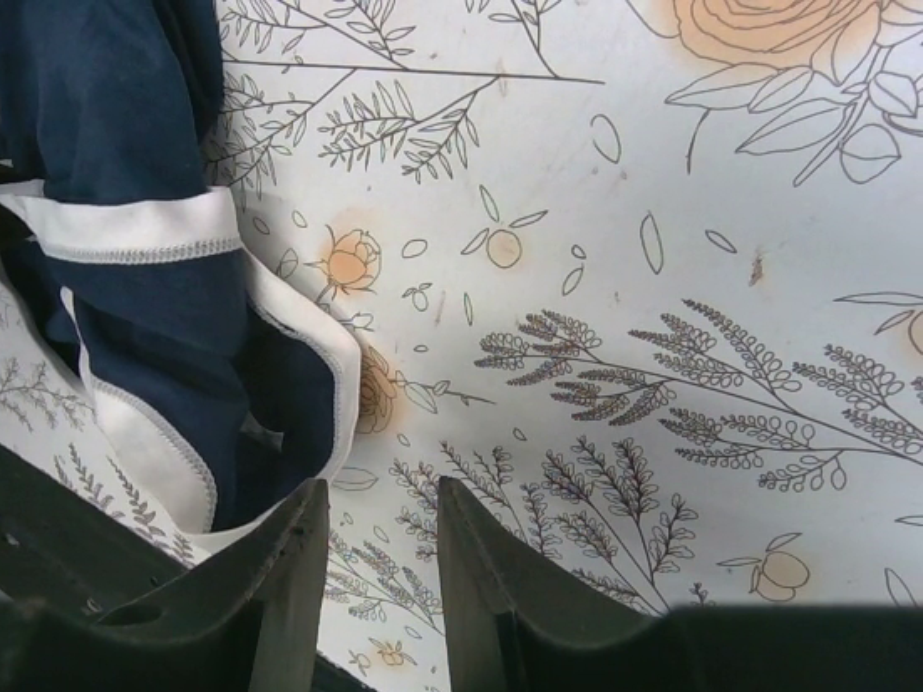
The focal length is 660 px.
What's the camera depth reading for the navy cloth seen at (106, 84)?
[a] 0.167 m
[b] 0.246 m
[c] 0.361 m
a
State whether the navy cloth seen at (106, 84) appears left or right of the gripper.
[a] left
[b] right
a
